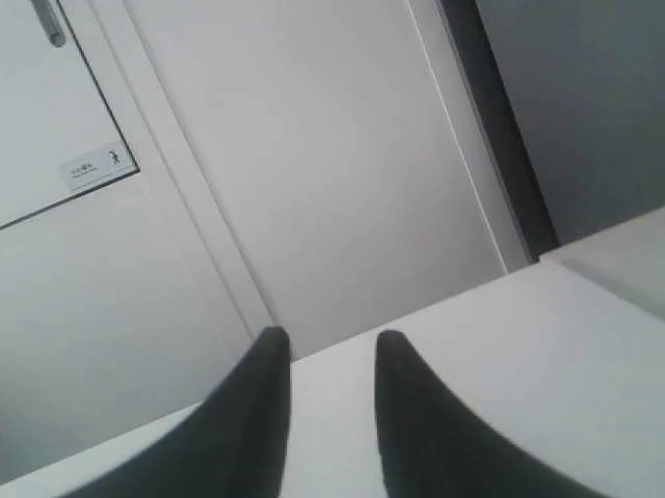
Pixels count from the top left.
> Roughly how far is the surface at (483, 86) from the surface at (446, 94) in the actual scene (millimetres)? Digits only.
79
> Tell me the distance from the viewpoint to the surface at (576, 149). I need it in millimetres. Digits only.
1041
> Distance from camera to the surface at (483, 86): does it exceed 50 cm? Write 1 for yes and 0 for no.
1
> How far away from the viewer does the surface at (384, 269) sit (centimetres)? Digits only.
117.6
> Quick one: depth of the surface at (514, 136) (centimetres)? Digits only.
112.2
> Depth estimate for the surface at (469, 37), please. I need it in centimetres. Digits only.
108.6
